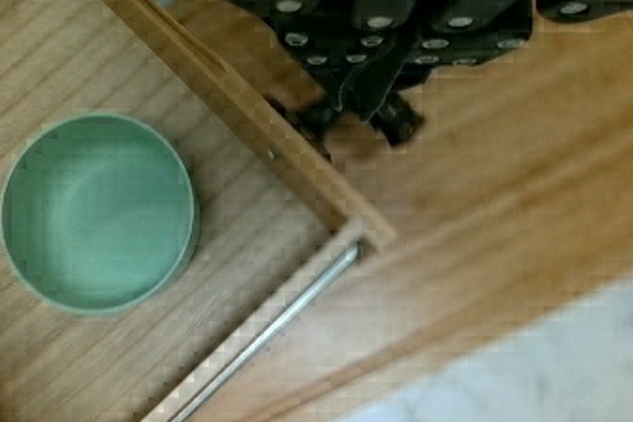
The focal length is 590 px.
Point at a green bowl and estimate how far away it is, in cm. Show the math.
Position in the image: (99, 208)
Edge pixels: (5, 250), (187, 177)
Span in pixels = √((187 − 5)² + (250 − 177)²) = 196 px
True span ≈ 11.6 cm
Distance = focal length × true span ÷ span in pixels = 590 × 11.6 ÷ 196 = 34.9 cm
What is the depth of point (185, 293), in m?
0.37
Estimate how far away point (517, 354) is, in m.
0.37
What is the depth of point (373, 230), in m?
0.28
